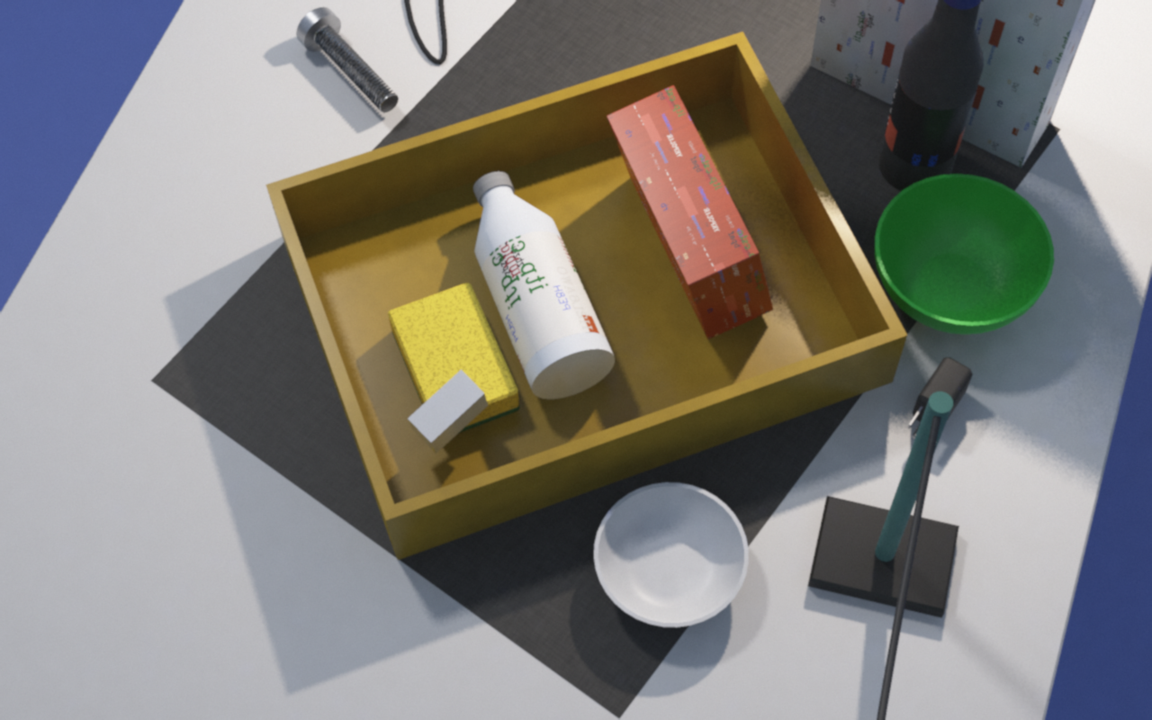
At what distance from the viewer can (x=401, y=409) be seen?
1325 mm

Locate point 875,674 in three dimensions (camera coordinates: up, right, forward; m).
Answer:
(-0.222, 0.211, 1.223)

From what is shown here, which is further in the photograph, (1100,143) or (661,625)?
(1100,143)

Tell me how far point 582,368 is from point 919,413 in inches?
9.96

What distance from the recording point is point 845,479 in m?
1.294

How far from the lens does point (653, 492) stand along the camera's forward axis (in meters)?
1.264

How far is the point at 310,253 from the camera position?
139.2cm

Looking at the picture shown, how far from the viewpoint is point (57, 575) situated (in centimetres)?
127.0

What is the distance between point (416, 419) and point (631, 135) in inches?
10.80

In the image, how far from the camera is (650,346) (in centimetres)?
134.6

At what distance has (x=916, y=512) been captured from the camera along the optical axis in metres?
1.022

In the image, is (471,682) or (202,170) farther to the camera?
(202,170)

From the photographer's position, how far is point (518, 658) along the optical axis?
4.048 feet

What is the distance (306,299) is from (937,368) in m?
0.474

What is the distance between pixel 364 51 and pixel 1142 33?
0.666 m

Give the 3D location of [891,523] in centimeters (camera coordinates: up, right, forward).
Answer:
(-11.2, 21.6, 119.0)
